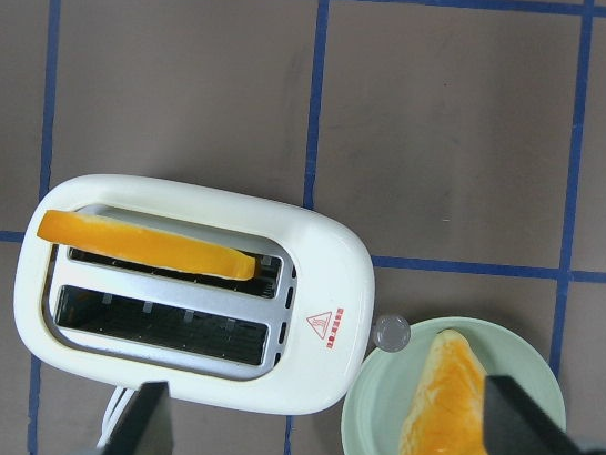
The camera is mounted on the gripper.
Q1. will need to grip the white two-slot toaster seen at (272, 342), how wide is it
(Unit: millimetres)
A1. I'd estimate 128 mm.

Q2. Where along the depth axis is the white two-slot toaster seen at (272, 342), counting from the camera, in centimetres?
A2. The camera is 31.3 cm from the white two-slot toaster seen at (272, 342).

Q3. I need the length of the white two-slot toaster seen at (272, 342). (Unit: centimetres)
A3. 21.7 cm, roughly.

